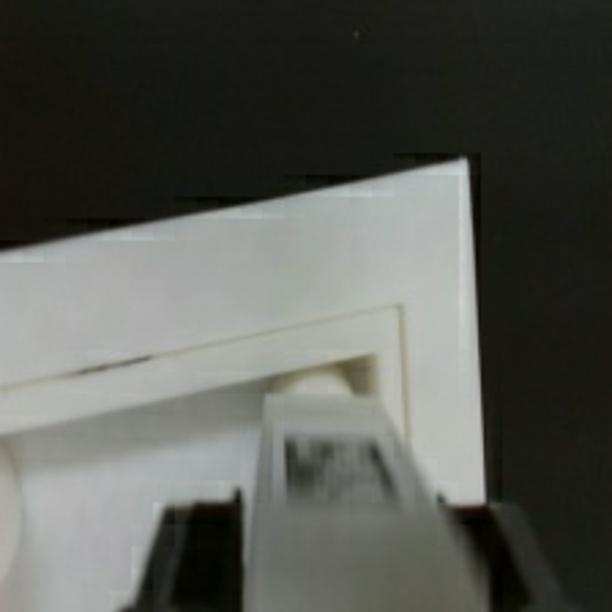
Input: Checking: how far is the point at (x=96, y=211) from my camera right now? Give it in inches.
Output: 5.6
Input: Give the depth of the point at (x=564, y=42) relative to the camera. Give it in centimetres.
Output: 14.6
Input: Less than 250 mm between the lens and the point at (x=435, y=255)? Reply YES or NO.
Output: YES.
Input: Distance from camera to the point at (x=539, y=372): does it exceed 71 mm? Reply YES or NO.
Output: YES.
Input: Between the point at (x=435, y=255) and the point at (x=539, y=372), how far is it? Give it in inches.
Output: 2.4
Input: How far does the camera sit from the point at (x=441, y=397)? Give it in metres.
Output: 0.122
